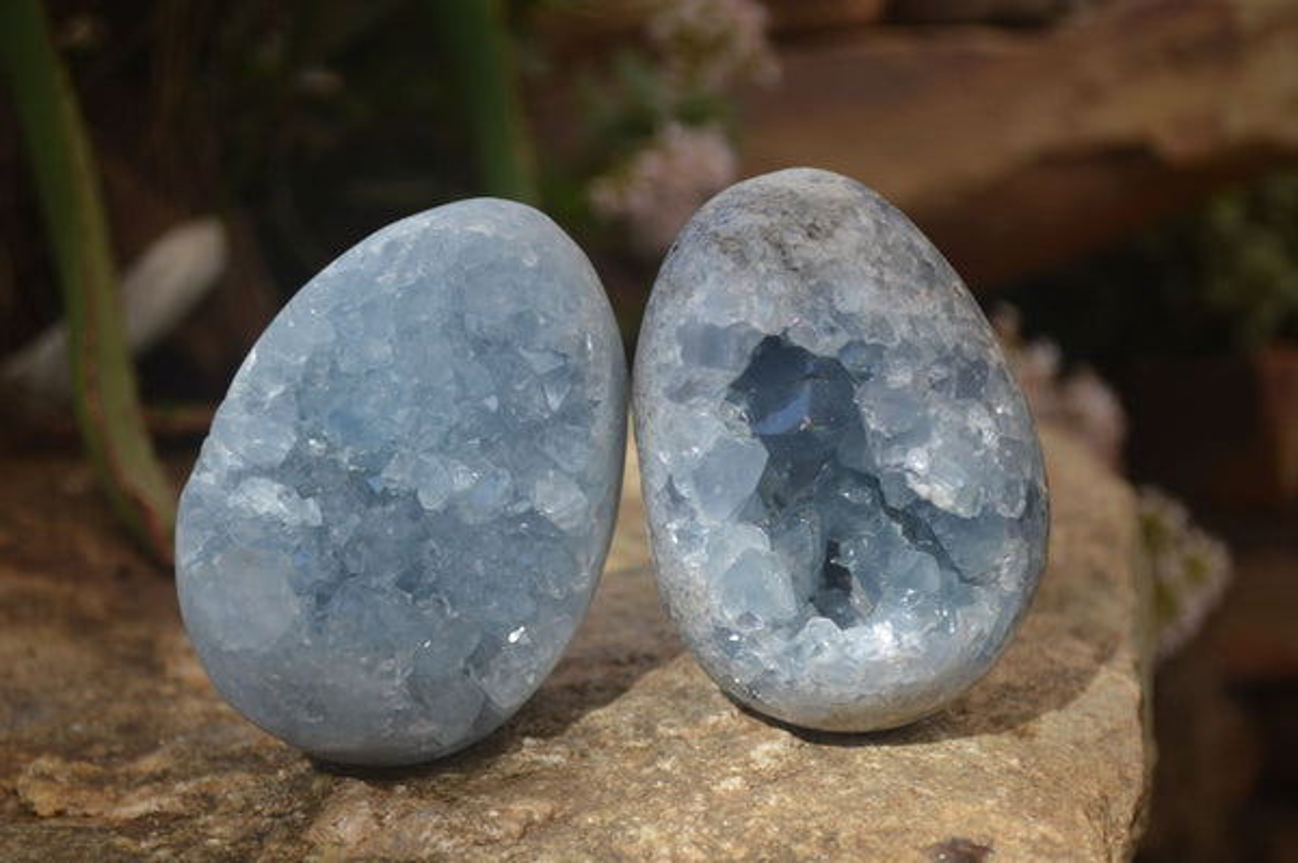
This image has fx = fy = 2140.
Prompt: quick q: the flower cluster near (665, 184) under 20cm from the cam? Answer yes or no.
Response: No.

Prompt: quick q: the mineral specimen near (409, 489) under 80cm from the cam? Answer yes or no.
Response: Yes.

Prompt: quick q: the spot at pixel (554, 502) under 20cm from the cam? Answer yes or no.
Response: No.

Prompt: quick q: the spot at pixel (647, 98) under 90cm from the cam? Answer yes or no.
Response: Yes.

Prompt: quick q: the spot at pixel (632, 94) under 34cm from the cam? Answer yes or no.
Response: No.

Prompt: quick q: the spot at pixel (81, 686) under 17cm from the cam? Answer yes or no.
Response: No.

